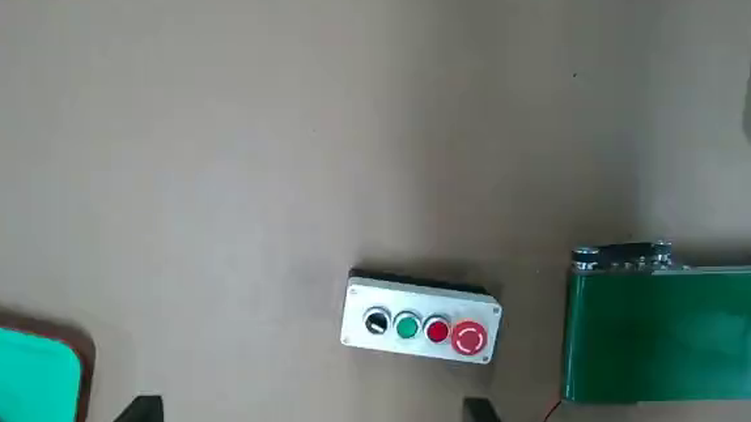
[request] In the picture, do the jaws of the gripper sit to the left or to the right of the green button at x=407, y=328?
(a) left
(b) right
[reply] (a)
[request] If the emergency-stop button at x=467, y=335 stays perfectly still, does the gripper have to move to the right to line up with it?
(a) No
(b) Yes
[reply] (b)
